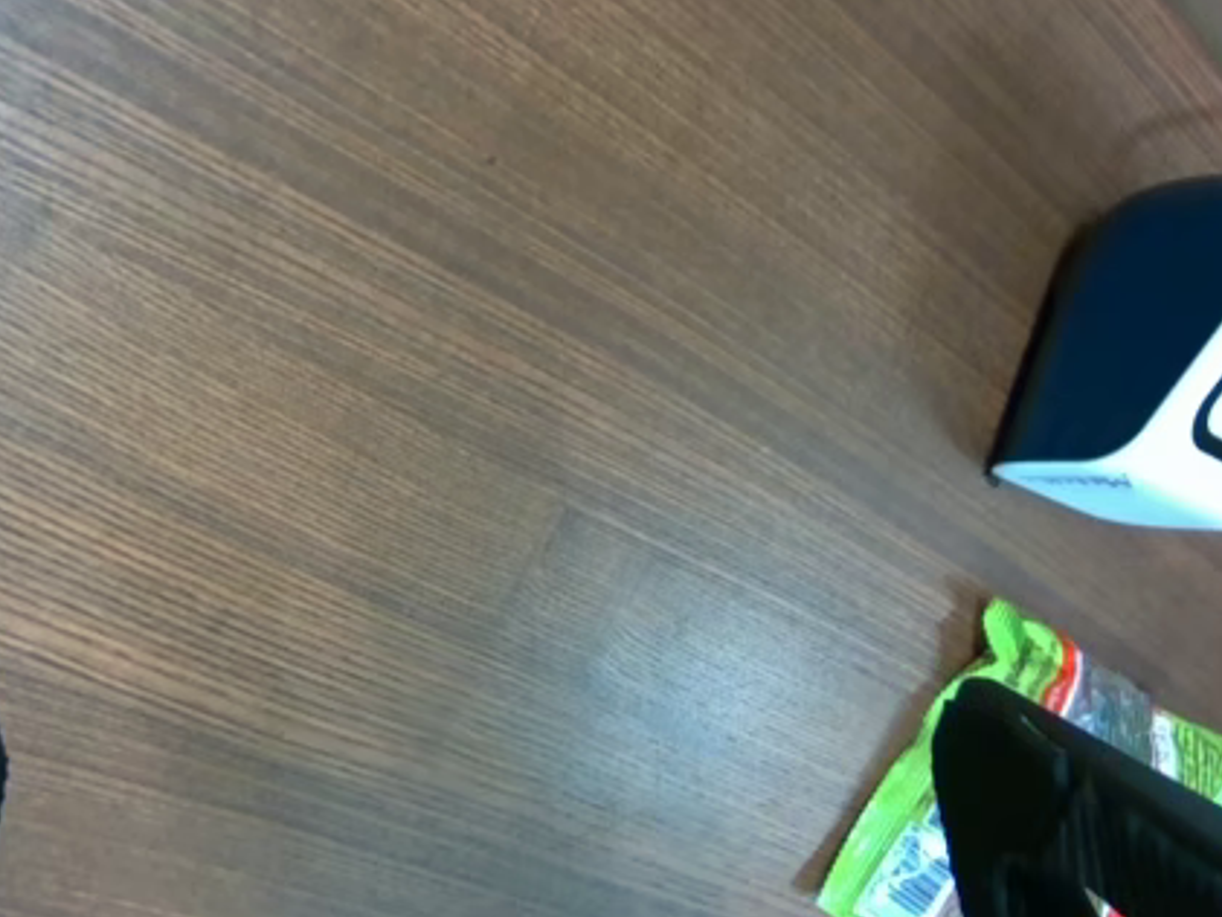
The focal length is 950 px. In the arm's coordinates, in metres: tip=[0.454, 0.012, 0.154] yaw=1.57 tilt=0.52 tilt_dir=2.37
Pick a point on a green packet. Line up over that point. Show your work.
Green packet: pixel (907, 848)
Going straight down, the gripper lands at: (235, 472)
Gap right in the picture: about 0.228 m
Gap up in the picture: about -0.146 m
Picture right, in the arm's axes = (cos(yaw), sin(yaw)) = (cos(1.57), sin(1.57)) = (0.001, 1.000)
Picture up, in the arm's axes = (-sin(yaw), cos(yaw)) = (-1.000, 0.001)
Move = gap right * picture right + gap up * picture up = 0.228 * (0.001, 1.000) + (-0.146) * (-1.000, 0.001) = (0.146, 0.228) m
New position = tip + move = (0.454, 0.012) + (0.146, 0.228) = (0.600, 0.240) m
Length of the move = sqrt(0.146^2 + 0.228^2) = 0.271 m
Lined up before the move (within 0.02 m)? 0.271 >= 0.02, so no
